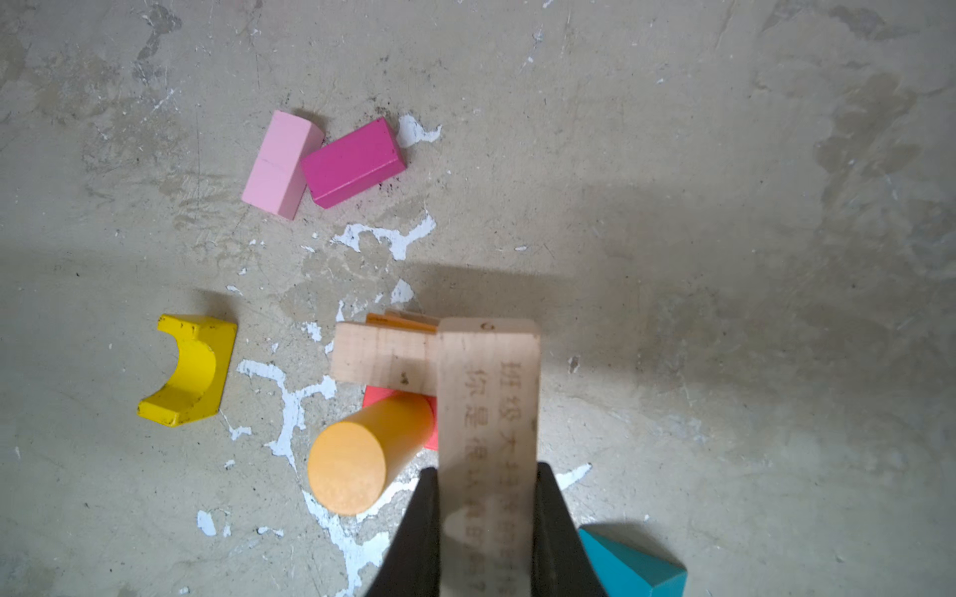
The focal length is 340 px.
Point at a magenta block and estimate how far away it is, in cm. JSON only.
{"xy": [360, 160], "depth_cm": 20.7}
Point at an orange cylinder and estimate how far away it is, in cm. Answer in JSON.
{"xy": [366, 446], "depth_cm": 11.5}
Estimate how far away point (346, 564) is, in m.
0.204
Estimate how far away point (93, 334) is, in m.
0.243
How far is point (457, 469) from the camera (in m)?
0.074
